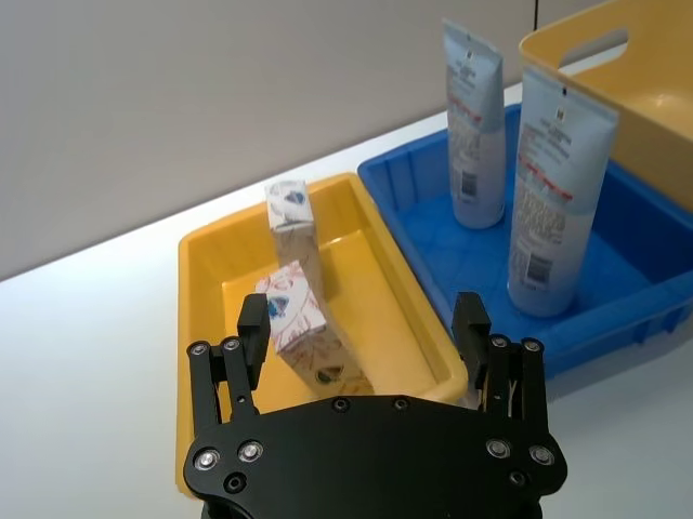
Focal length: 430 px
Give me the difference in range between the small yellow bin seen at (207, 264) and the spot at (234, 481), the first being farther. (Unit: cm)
33.8 cm
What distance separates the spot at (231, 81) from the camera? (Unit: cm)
46.7 cm
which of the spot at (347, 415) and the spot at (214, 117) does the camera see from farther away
the spot at (214, 117)
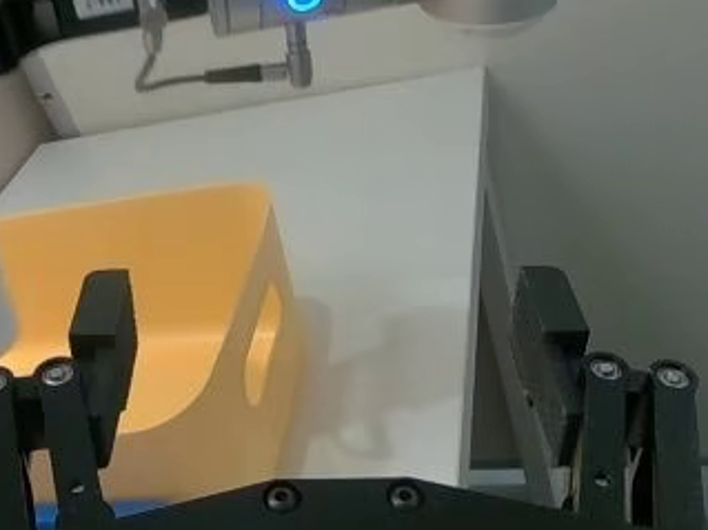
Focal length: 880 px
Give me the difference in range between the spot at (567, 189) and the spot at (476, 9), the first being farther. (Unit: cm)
66.3 cm
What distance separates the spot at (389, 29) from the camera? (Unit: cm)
89.1 cm
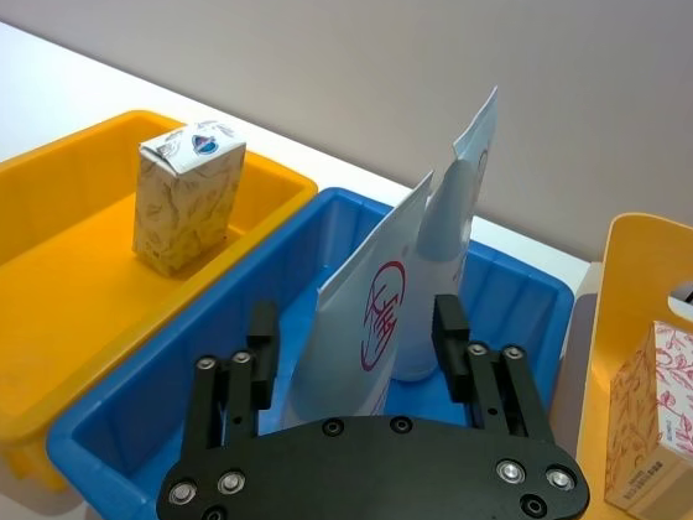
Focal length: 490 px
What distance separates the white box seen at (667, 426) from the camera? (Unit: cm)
24.2 cm
